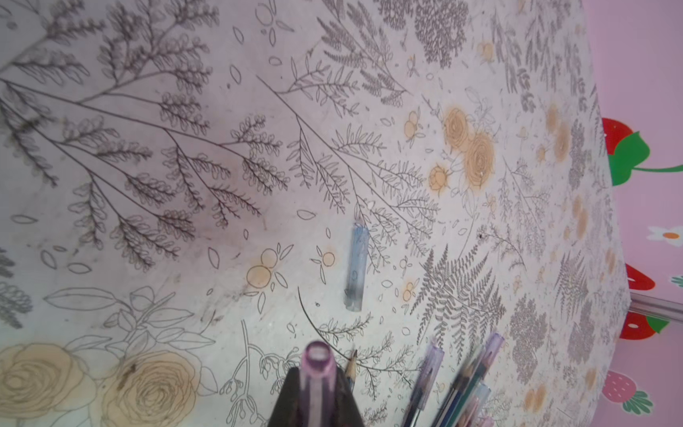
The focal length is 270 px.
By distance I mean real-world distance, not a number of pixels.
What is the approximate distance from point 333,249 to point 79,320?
0.111 m

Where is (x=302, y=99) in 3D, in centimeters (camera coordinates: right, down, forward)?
(-2.0, -5.2, 13.1)

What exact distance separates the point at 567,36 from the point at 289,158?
33.7cm

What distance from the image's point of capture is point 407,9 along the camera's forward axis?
0.167 metres

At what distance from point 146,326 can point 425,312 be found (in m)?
0.181

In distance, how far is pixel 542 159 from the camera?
0.988 feet

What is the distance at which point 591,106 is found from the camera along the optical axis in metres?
0.364

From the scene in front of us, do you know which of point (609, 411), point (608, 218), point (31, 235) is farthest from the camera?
point (609, 411)

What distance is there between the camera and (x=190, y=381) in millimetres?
111

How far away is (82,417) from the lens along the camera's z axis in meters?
0.089

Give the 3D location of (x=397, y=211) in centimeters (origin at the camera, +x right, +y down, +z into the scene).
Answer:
(3.5, -0.1, 17.9)

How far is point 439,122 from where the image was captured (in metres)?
0.195

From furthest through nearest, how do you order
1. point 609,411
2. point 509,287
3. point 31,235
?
point 609,411 > point 509,287 > point 31,235

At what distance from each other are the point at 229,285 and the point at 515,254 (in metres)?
0.286

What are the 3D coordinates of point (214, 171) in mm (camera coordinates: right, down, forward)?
(-54, -16, 110)

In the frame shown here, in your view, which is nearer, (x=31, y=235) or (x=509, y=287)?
(x=31, y=235)

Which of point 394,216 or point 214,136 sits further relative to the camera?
point 394,216

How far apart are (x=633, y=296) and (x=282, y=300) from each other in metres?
0.906

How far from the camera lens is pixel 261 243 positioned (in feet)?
0.410

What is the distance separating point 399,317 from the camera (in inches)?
7.52

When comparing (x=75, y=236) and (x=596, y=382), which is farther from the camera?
(x=596, y=382)

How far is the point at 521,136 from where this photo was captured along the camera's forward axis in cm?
26.8
